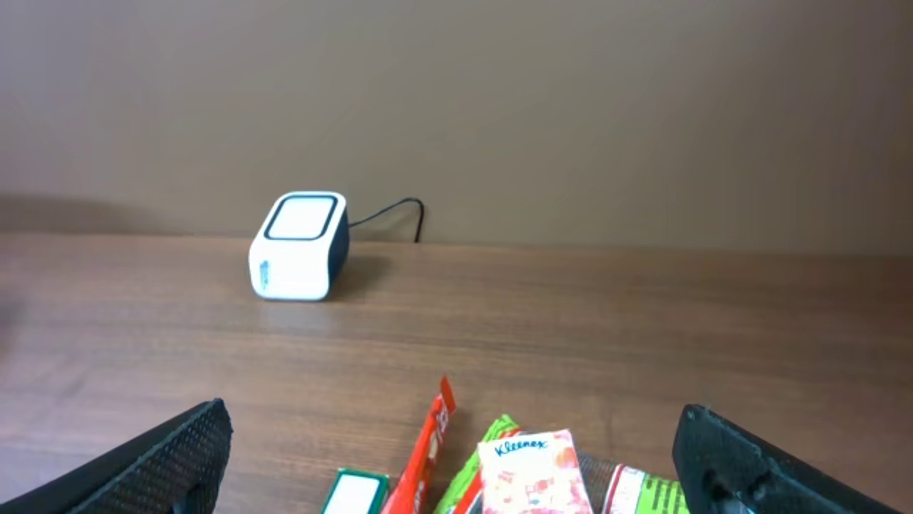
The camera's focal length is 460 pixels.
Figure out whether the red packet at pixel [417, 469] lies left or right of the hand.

left

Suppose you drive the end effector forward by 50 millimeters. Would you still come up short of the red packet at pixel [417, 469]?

yes

